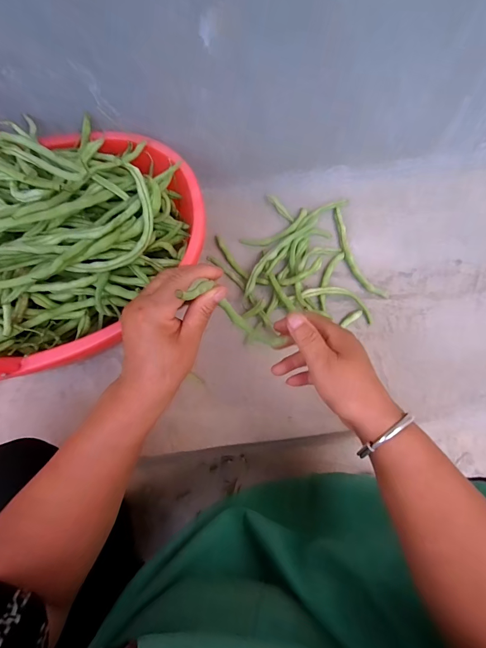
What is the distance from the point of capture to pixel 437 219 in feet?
1.969

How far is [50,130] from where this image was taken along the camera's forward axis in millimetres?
468

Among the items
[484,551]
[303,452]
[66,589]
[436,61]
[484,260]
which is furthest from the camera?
[303,452]

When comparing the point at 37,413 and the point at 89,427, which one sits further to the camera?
the point at 37,413

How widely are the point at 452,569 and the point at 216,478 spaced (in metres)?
0.558

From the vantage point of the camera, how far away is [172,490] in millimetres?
738

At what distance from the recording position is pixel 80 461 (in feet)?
0.917

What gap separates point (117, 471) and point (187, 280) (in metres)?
0.170

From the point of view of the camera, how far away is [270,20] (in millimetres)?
383

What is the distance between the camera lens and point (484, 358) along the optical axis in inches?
20.66

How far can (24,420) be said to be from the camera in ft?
1.704

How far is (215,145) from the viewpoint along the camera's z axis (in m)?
0.531

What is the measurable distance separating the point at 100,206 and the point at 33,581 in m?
0.375

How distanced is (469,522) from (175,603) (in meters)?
0.289

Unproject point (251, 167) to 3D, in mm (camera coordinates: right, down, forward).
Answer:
(13, -258, 571)

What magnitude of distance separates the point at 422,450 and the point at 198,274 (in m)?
0.226

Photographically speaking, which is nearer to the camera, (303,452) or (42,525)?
(42,525)

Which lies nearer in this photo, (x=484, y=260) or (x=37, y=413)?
(x=37, y=413)

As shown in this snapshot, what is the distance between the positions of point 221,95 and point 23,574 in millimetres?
547

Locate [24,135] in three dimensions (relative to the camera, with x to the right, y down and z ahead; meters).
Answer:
(-0.263, -0.227, 0.417)

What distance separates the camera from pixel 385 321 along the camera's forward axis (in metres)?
0.543

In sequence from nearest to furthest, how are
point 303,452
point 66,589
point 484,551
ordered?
point 484,551 < point 66,589 < point 303,452

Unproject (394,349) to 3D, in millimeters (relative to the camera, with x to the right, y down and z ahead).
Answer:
(232, 39, 532)
